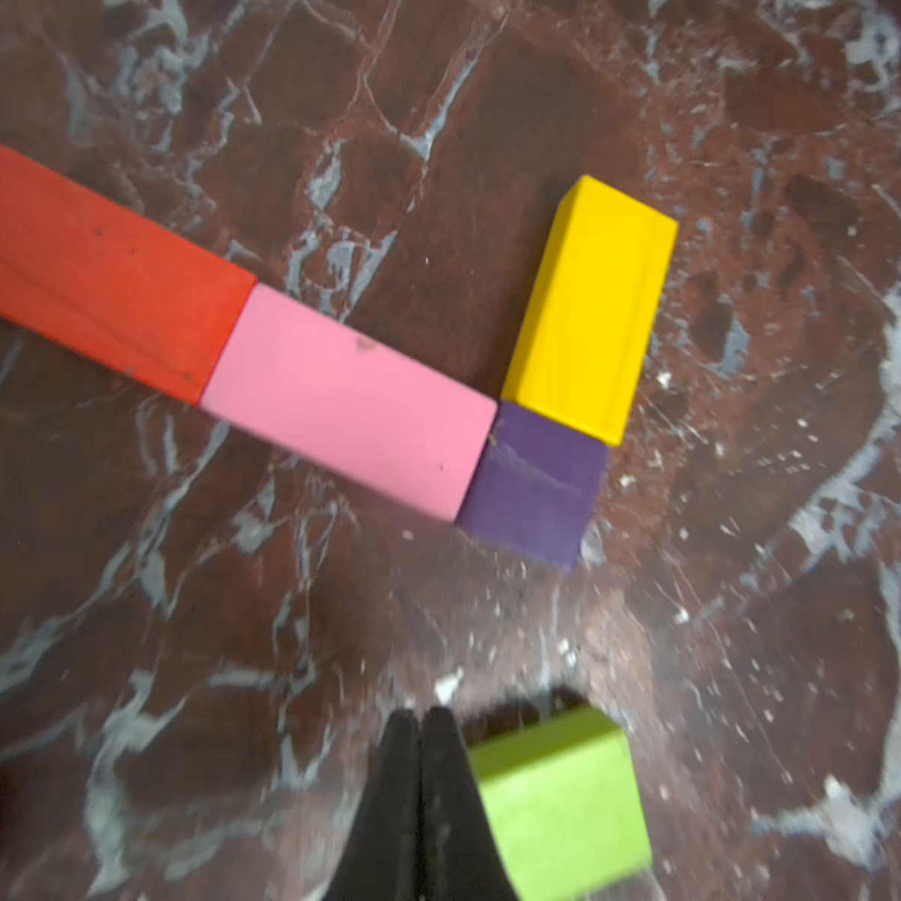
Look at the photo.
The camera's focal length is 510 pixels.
<question>What move in the plane perpendicular to the gripper's axis makes the tool tip face the yellow bar at pixel column 590, row 305 head-on, in millimetres?</question>
<answer>Right 42 mm; up 61 mm</answer>
<question>The red bar at pixel column 79, row 265 sits on which side of the fingers, left or right?</question>
<answer>Left</answer>
<question>Side offset from my fingertips to the lime green block at pixel column 558, row 803, in millimetres?</question>
<answer>Right 31 mm</answer>
<question>Need the vertical delta between the gripper's pointing axis and the red bar at pixel column 79, row 265 in end-effector coordinates. Answer in millimetres.</question>
<answer>Up 73 mm</answer>
<question>Would moving the gripper 40 mm in its pointing direction leave it still before the yellow bar at pixel column 590, row 305? Write 1 for yes and 0 for no.</question>
<answer>1</answer>
<question>How far up or down in the gripper frame must the TCP shift to be aligned with the lime green block at pixel column 558, row 803, in millimetres?</question>
<answer>Down 30 mm</answer>
<question>Need depth of the lime green block at pixel column 558, row 803 from the camera. Answer in millimetres.</question>
<answer>114 mm</answer>
